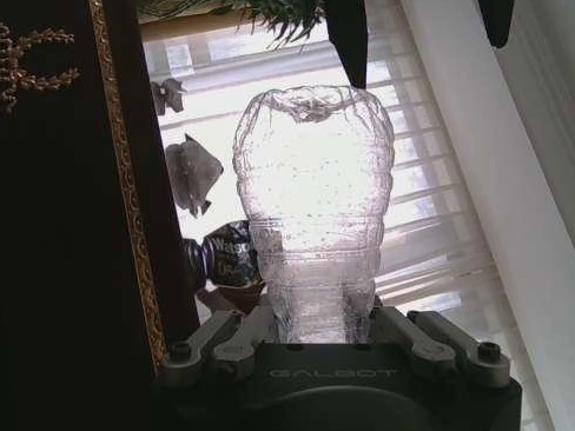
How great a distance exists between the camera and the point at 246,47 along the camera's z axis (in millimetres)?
3027

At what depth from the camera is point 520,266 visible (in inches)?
94.25

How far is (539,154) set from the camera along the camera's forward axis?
78.17 inches

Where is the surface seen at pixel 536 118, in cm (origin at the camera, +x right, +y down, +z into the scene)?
(112.0, -43.8, 202.2)

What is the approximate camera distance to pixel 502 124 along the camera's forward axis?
2.19 metres

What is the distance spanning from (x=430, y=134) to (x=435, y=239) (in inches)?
27.03

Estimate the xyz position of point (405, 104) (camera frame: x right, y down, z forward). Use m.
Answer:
(0.779, -0.735, 2.983)

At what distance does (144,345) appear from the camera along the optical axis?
0.37 metres

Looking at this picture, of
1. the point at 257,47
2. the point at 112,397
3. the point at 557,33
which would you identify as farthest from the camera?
the point at 257,47

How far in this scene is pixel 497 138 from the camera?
227.9 cm

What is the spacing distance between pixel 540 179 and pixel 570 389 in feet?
3.46

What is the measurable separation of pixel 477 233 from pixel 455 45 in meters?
1.14

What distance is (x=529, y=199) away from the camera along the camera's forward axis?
2135mm

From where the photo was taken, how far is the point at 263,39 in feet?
9.91

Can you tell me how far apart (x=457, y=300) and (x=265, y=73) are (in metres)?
1.86

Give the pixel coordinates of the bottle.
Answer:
(312, 206)

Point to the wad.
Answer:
[193, 172]

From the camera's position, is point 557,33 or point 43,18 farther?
point 557,33

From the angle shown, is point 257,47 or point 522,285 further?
point 257,47
